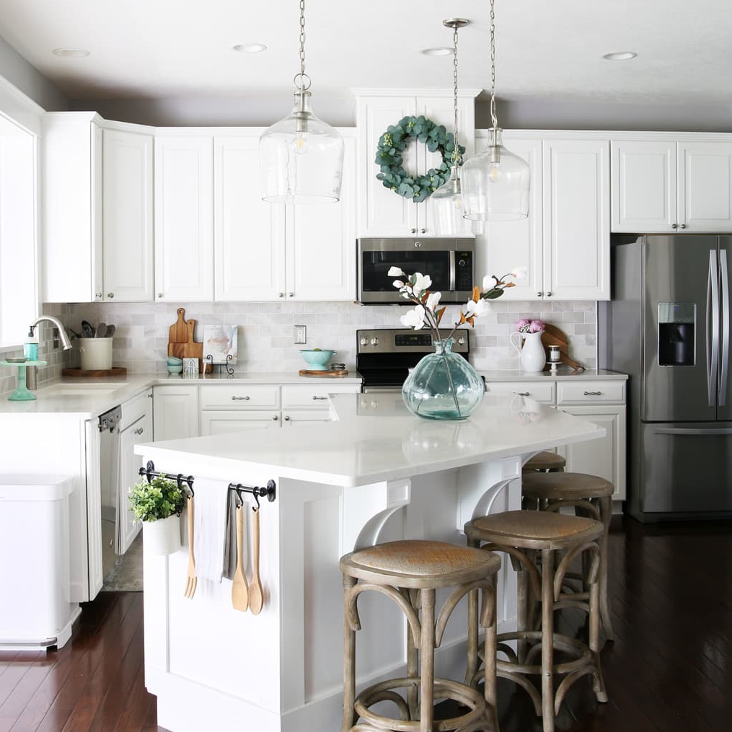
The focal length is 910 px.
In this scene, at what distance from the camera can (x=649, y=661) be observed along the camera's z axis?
3310mm

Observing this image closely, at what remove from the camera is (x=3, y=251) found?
5077 mm

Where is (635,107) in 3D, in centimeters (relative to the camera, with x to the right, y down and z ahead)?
(183, -175, 620)

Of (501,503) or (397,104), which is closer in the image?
(501,503)

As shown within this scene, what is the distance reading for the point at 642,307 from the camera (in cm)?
552

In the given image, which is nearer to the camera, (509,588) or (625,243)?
(509,588)

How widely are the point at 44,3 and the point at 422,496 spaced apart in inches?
111

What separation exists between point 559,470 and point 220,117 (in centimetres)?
342

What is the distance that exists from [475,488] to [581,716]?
80 cm

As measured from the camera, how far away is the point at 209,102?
5.98 metres

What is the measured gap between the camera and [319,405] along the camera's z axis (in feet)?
18.2

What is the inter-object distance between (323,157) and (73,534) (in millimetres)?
1982

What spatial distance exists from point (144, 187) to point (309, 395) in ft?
5.38

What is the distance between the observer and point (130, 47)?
4.78 meters

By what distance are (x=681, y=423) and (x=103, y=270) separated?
3647 mm

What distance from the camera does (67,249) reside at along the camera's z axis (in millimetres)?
5297

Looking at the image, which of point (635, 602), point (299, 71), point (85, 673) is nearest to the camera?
point (85, 673)

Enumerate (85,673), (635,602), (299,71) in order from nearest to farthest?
(85,673) < (635,602) < (299,71)

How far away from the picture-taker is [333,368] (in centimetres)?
600

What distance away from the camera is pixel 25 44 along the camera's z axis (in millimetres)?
4702

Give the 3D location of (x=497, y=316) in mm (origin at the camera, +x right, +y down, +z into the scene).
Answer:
(897, -339, 6212)

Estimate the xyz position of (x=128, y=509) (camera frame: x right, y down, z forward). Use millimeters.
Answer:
(-1184, 714, 4505)

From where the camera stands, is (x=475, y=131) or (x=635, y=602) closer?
(x=635, y=602)
